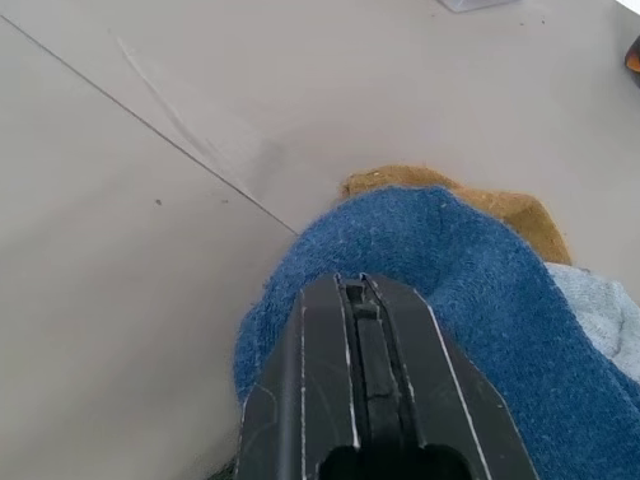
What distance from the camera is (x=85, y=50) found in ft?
0.671

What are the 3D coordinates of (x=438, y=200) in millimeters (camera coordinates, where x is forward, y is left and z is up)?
(123, -28, 10)

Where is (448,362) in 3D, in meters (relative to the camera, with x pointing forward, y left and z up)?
(0.067, -0.017, -0.016)

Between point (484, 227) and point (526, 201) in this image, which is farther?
point (526, 201)

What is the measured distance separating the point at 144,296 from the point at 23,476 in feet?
0.180

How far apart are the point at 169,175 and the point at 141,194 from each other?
0.046 ft

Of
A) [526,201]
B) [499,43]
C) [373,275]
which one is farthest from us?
[499,43]

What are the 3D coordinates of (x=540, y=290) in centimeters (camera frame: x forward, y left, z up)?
(11.2, -4.8, -1.1)

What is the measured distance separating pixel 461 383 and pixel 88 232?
0.131m

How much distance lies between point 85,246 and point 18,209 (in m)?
0.025

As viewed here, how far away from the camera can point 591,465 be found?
3.69 inches

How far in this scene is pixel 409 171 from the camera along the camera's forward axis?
0.660 feet

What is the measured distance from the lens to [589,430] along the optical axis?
0.096m

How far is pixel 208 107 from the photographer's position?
0.682 ft

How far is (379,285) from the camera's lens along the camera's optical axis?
0.085 meters

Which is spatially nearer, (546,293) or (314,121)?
(546,293)

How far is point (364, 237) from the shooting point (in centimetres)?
11.2

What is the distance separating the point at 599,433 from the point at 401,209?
0.060 metres

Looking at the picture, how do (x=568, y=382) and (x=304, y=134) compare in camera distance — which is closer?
(x=568, y=382)

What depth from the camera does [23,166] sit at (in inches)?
6.39

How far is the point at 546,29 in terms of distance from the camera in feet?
1.243

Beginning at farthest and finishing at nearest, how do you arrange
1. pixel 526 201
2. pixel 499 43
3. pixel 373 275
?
pixel 499 43 > pixel 526 201 > pixel 373 275

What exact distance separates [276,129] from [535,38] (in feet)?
0.810
